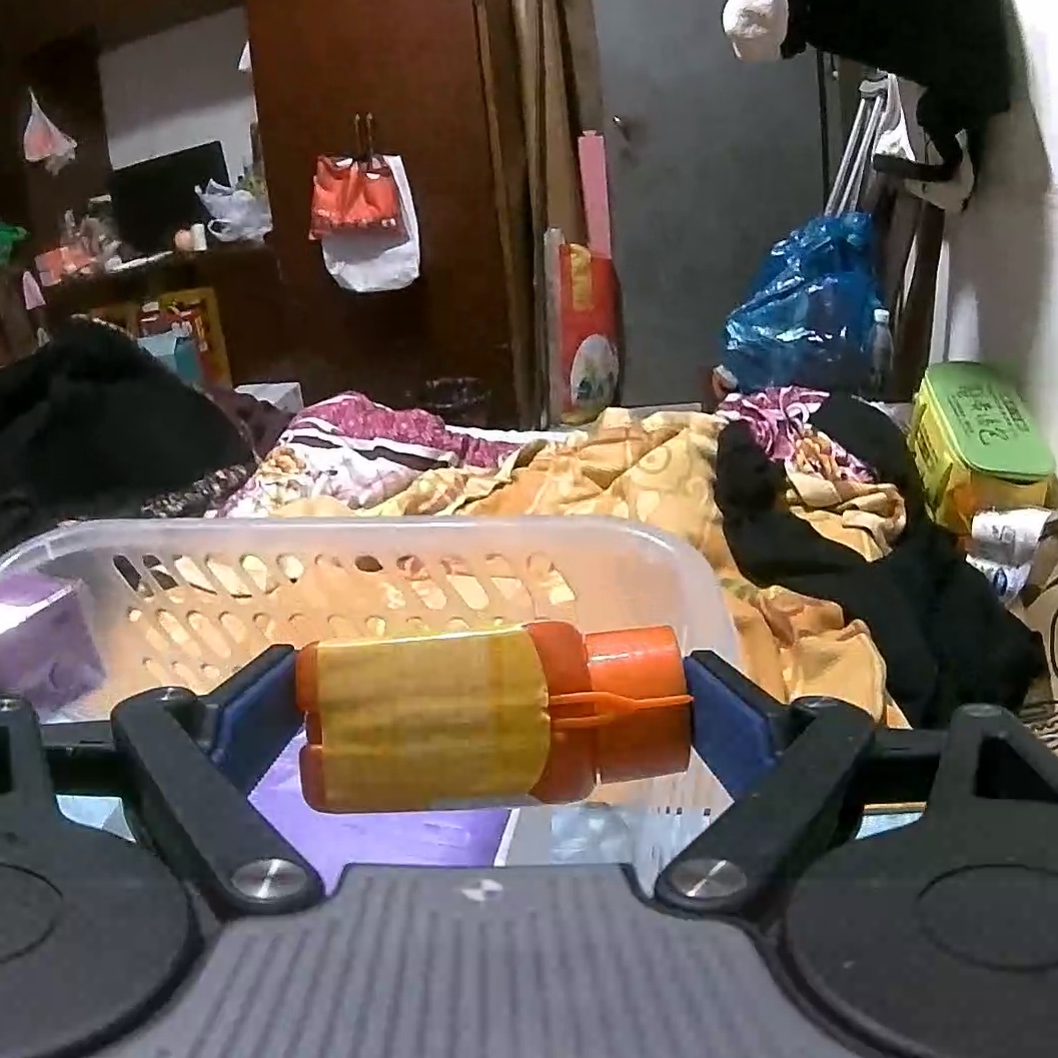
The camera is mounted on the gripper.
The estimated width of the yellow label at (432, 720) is 3.8 centimeters.
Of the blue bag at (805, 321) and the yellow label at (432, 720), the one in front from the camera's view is the yellow label.
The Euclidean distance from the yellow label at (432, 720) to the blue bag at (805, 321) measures 141.4 centimeters.
